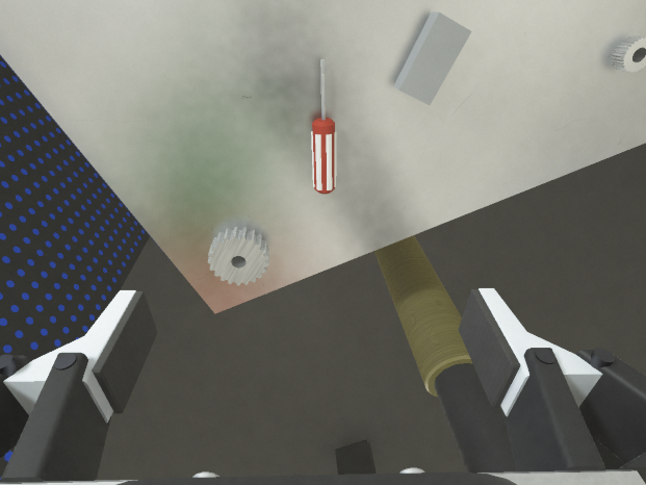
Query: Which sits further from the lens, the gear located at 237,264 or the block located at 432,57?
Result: the gear
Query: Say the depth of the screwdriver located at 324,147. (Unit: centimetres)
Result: 31.5 cm
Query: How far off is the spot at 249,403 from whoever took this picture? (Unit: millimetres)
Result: 1904 mm
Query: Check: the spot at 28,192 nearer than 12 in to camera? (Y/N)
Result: N
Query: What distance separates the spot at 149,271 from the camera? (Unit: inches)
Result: 55.6 in
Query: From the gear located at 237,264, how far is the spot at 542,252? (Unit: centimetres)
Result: 153.7 cm
